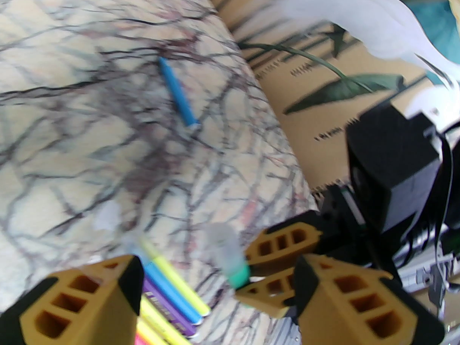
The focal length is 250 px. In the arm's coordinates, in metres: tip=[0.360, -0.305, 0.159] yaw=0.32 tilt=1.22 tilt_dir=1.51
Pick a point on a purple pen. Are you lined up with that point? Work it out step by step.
Purple pen: pixel (153, 294)
Where the gripper would land if lowered vertically: (84, 264)
Offset right in the image ≈ 0.067 m
Offset up in the image ≈ -0.019 m
Image right, in the arm's axes = (cos(yaw), sin(yaw)) = (cos(0.32), sin(0.32)) = (0.949, 0.315)
Image up, in the arm's axes = (-sin(yaw), cos(yaw)) = (-0.315, 0.949)
Move = offset right · image right + offset up · image up = 0.067 · (0.949, 0.315) + (-0.019) · (-0.315, 0.949) = (0.070, 0.003) m
New position = tip + move = (0.360, -0.305) + (0.070, 0.003) = (0.430, -0.302) m
Distance to move = √(0.070² + 0.003²) = 0.070 m
Lined up (within 0.02 m)? 0.070 ≥ 0.02, so no
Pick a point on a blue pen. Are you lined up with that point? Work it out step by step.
Blue pen: pixel (173, 85)
Where the gripper would land if lowered vertically: (84, 264)
Offset right in the image ≈ 0.069 m
Offset up in the image ≈ 0.248 m
Image right, in the arm's axes = (cos(yaw), sin(yaw)) = (cos(0.32), sin(0.32)) = (0.949, 0.315)
Image up, in the arm's axes = (-sin(yaw), cos(yaw)) = (-0.315, 0.949)
Move = offset right · image right + offset up · image up = 0.069 · (0.949, 0.315) + 0.248 · (-0.315, 0.949) = (-0.013, 0.257) m
New position = tip + move = (0.360, -0.305) + (-0.013, 0.257) = (0.347, -0.048) m
Distance to move = √((-0.013)² + 0.257²) = 0.257 m
Lined up (within 0.02 m)? 0.257 ≥ 0.02, so no
